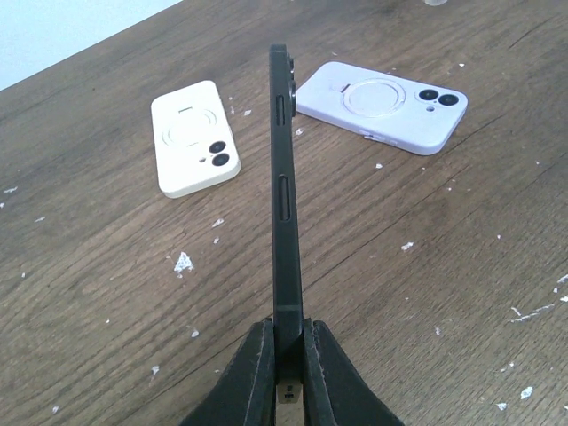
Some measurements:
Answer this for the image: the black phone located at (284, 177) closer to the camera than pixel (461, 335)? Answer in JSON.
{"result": true}
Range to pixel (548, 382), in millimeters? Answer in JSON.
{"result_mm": 186}
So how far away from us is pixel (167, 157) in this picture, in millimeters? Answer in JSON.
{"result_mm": 326}
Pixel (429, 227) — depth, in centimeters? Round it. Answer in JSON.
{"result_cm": 25}
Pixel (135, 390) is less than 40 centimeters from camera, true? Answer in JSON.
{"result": true}
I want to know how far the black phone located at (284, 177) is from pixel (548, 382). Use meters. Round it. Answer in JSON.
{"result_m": 0.19}
